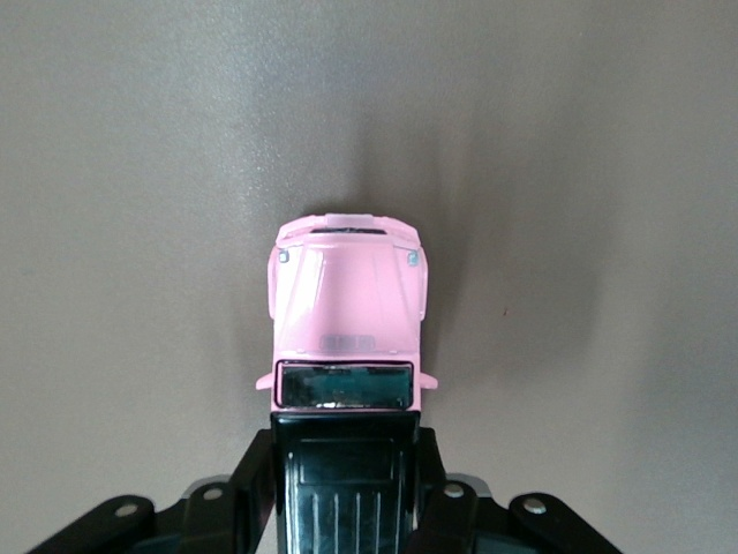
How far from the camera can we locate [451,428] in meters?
0.194

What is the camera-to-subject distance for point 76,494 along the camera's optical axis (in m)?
0.197

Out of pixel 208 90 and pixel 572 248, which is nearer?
pixel 208 90

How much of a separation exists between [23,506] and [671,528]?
302mm

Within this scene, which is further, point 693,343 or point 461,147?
point 693,343

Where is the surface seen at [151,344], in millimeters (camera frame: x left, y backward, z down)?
(88, -177, 25)

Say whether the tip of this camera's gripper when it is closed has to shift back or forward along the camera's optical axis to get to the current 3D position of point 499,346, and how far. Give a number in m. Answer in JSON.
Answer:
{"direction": "forward", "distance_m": 0.019}

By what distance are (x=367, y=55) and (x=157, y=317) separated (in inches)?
4.88

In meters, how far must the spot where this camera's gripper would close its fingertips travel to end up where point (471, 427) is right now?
0.061

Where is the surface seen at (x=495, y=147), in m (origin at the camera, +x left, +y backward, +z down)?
(-0.044, -0.159, -0.048)

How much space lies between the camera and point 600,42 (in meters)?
0.149

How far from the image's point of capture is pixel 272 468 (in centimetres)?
14.7

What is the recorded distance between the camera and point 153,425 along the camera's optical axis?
188 millimetres

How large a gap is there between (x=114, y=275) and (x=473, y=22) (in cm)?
15.6

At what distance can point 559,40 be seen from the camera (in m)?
0.148

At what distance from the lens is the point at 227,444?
0.193 meters

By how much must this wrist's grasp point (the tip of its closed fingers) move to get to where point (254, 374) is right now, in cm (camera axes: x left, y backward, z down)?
(3.8, -1.8, -2.4)

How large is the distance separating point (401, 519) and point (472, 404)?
2.78 inches

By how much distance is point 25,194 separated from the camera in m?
0.158

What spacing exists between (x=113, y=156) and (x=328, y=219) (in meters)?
0.083

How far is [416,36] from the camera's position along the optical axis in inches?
5.77

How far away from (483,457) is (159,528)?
0.453ft

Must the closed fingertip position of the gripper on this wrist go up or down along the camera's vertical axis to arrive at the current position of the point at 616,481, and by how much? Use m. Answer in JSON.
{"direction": "down", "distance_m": 0.031}

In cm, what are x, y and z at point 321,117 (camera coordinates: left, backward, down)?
(1.8, -15.3, -5.7)
